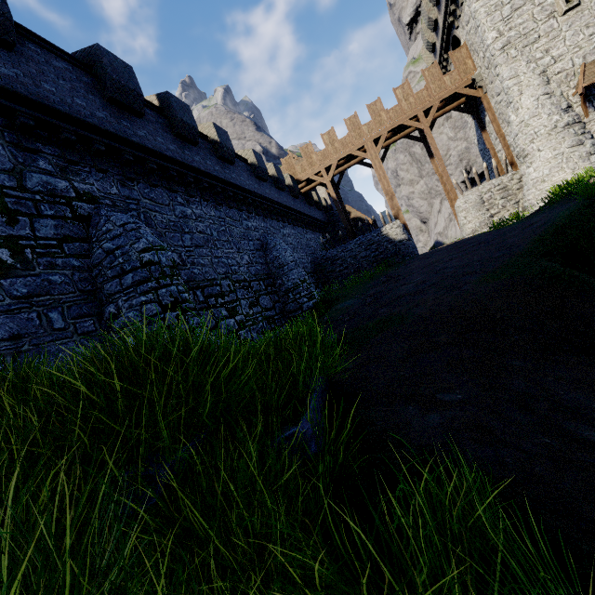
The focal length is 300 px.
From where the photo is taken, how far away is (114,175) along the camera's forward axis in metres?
9.74

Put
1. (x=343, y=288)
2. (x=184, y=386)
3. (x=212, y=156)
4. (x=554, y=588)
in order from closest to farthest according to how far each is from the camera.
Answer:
(x=554, y=588)
(x=184, y=386)
(x=212, y=156)
(x=343, y=288)

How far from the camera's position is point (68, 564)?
1.11 meters

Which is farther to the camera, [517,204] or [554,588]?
[517,204]

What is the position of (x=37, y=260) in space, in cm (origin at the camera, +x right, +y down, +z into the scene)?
(-598, -85, 685)

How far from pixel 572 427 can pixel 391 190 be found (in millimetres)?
22229

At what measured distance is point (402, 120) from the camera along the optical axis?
2212 cm

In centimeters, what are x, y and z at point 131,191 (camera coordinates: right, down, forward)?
(-565, -363, 1013)

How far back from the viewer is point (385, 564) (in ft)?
6.31

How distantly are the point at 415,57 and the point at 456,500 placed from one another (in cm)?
7135

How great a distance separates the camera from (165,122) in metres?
12.5

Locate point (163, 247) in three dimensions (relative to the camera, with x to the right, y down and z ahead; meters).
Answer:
(-3.88, -1.44, 8.59)

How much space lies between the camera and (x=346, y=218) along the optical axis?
27062 millimetres

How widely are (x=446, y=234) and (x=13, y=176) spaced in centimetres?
5470

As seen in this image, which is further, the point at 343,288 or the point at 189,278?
the point at 343,288

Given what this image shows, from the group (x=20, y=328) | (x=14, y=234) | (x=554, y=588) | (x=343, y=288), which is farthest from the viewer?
(x=343, y=288)

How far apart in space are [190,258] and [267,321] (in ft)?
16.7

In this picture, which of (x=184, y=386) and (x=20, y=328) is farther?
(x=20, y=328)

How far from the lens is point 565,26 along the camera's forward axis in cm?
1598

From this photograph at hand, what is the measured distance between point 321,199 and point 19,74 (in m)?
28.6

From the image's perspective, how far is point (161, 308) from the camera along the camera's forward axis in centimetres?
787

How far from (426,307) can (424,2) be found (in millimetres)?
26411

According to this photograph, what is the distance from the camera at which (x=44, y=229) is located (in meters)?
7.22
